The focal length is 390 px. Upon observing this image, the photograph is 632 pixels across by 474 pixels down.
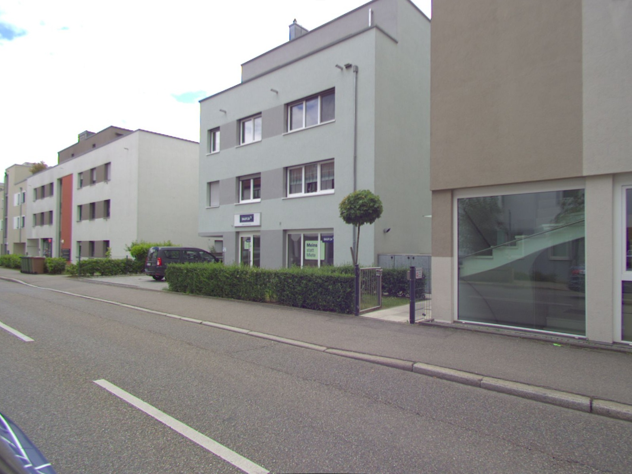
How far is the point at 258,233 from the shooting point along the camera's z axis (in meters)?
18.5

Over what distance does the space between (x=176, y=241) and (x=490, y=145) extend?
25.6m

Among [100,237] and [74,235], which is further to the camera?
[74,235]

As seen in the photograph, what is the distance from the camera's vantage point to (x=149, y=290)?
1497cm

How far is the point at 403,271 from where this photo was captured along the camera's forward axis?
11.4 m

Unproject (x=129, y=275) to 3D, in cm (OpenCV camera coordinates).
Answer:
(-1058, 216, 2264)

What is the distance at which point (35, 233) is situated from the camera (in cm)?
4392

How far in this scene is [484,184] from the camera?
707 cm

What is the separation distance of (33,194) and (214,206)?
35.5 m

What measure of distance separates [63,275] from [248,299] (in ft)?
60.9

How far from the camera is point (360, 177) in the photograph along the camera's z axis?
47.0 feet

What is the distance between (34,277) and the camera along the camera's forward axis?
917 inches

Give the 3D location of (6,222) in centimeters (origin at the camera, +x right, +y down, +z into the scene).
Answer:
(-4227, -186, 5464)

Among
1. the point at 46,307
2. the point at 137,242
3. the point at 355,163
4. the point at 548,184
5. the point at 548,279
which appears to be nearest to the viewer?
the point at 548,184

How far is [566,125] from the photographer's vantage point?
6276 mm

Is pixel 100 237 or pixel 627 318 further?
pixel 100 237

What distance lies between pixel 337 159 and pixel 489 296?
8.32 meters

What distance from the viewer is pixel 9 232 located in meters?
52.9

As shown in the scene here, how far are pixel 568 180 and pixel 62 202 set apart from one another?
43999 millimetres

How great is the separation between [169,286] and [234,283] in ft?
20.1

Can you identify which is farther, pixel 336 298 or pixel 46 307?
pixel 46 307

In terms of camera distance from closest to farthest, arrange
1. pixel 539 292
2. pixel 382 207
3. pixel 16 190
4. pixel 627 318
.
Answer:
pixel 627 318
pixel 539 292
pixel 382 207
pixel 16 190

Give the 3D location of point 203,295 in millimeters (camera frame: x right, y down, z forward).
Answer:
(-3587, 1810, 12654)
